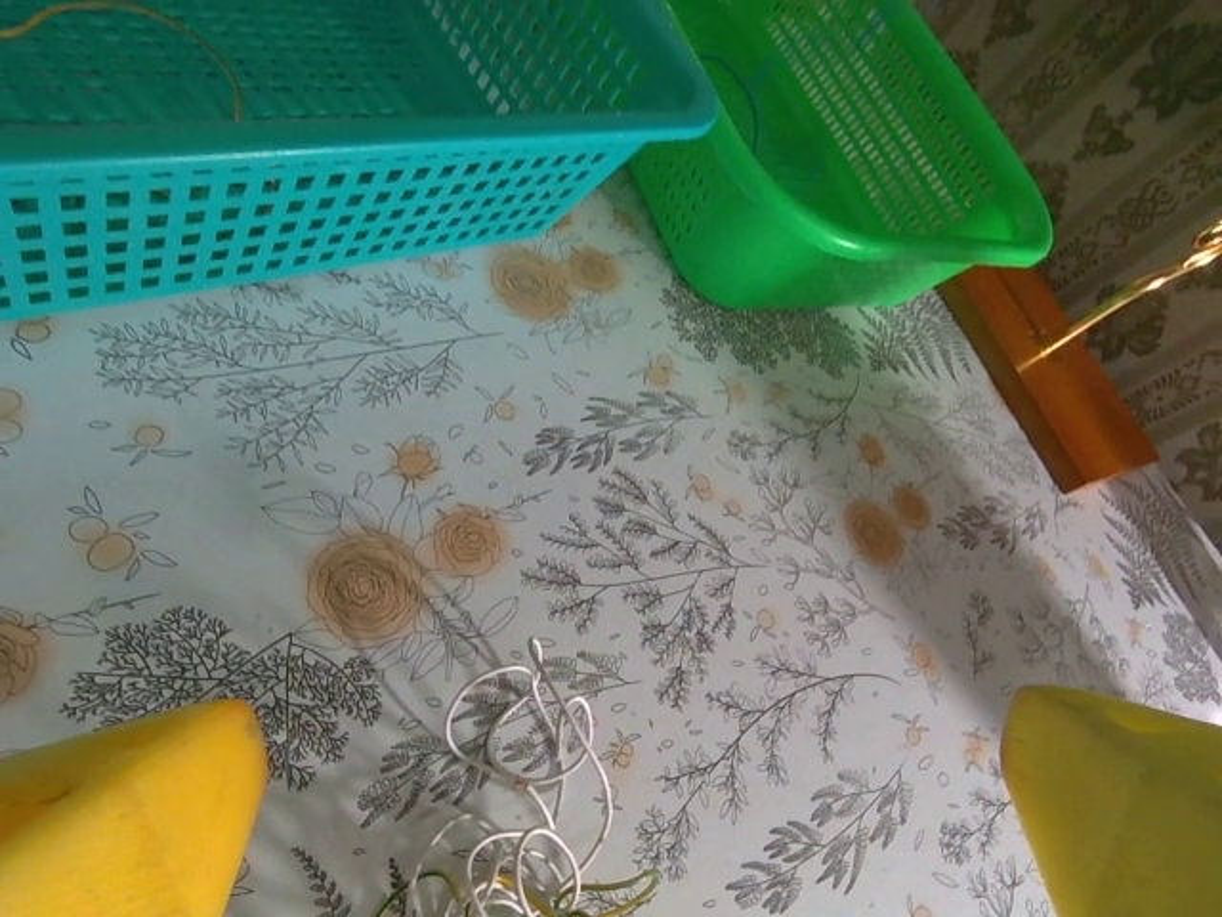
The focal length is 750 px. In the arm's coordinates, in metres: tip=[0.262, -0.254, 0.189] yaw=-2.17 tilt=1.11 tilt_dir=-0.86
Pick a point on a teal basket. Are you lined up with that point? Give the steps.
Teal basket: at (401, 125)
Spot straight below the gripper: (368, 860)
Offset right in the image ≈ -0.046 m (measured in the arm's xy plane; from this camera angle, the point appears right of the landing spot)
Offset up in the image ≈ 0.186 m
Image right, in the arm's axes = (cos(yaw), sin(yaw)) = (cos(-2.17), sin(-2.17)) = (-0.564, -0.826)
Image up, in the arm's axes = (-sin(yaw), cos(yaw)) = (0.826, -0.564)
Move = offset right × image right + offset up × image up = -0.046 × (-0.564, -0.826) + 0.186 × (0.826, -0.564) = (0.180, -0.067) m
Target = tip + move = (0.262, -0.254) + (0.180, -0.067) = (0.442, -0.321) m
Distance to move = √(0.180² + (-0.067)²) = 0.192 m
Lined up (within 0.02 m)? 0.192 ≥ 0.02, so no
